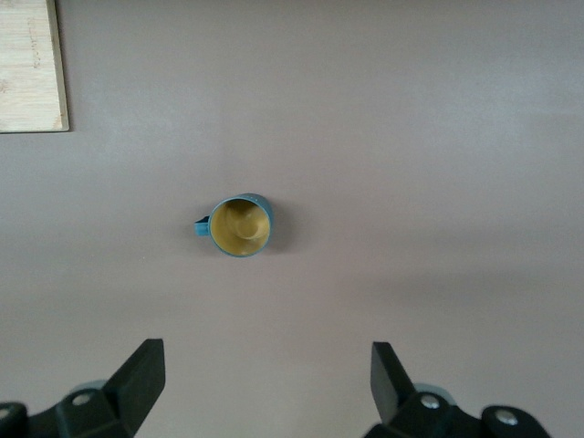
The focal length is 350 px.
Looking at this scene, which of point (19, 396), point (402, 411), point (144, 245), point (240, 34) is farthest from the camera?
point (19, 396)

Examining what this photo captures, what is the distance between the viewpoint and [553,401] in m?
0.59

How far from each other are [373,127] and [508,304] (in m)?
0.36

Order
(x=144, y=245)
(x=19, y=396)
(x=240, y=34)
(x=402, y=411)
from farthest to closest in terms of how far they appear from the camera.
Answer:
(x=19, y=396), (x=144, y=245), (x=240, y=34), (x=402, y=411)

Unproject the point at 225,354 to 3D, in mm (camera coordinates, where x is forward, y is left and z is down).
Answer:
(594, 115, 226)

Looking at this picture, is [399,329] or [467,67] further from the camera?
[399,329]

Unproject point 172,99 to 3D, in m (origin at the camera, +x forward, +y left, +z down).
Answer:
(0.529, 0.184, -0.181)

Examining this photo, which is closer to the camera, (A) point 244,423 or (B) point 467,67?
(B) point 467,67

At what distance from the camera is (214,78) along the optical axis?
52.3 cm

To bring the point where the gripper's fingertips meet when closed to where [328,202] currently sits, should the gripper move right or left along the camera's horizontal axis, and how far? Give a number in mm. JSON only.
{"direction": "right", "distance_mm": 63}

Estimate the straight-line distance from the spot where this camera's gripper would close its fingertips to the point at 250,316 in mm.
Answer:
434

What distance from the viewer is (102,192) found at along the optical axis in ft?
1.82

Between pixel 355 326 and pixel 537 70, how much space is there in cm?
47.4

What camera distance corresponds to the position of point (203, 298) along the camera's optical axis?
57.9 cm

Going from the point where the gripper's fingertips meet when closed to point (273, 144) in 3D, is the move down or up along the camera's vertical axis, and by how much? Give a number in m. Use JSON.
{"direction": "up", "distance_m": 0.175}

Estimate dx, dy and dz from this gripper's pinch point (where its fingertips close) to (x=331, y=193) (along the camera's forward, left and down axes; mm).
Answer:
(383, -69, -101)

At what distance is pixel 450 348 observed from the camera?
1.913ft

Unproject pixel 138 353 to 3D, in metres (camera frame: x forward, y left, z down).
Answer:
(0.135, 0.060, 0.051)

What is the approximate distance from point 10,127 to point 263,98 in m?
0.39

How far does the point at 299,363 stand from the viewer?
0.59m

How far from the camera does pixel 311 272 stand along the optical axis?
1.862 feet

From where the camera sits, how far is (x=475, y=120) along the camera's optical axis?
525 millimetres

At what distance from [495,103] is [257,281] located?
453 millimetres

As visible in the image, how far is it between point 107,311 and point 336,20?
1.913 ft

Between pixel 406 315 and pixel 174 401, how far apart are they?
0.42 meters

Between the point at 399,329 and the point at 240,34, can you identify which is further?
the point at 399,329

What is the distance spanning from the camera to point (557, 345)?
1.895 ft
